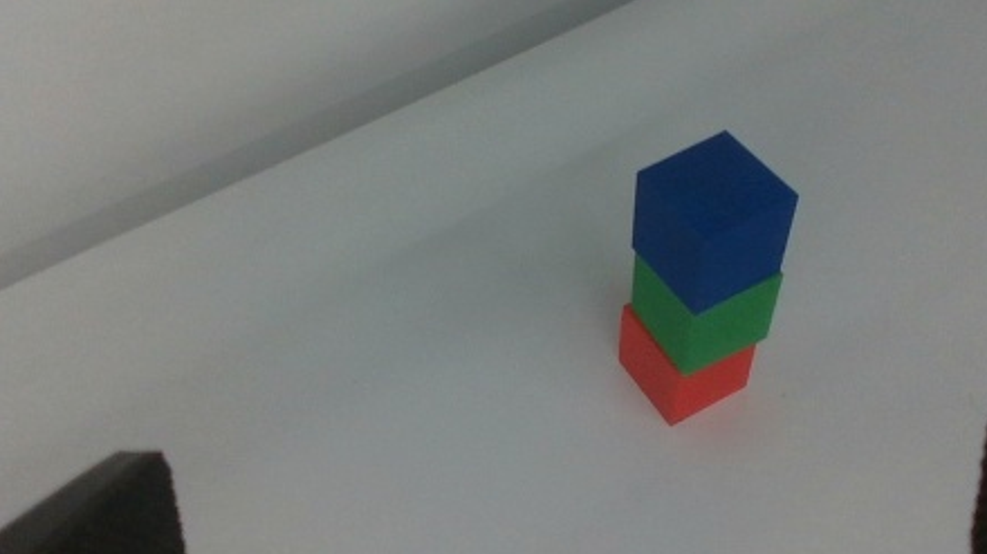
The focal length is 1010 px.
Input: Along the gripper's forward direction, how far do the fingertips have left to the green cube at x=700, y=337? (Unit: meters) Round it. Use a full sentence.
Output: The fingertips would draw even with the green cube at x=700, y=337 after a forward move of 0.32 meters.
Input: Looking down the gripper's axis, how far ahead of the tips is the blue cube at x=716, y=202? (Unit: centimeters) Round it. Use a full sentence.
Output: The along-axis distance from the fingertips to the blue cube at x=716, y=202 works out to 30 centimeters.
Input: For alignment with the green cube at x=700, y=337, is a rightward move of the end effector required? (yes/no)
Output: Yes.
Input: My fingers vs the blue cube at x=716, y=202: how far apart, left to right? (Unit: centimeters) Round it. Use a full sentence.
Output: The side-to-side move that centers the gripper on the blue cube at x=716, y=202 is 7 centimeters right.
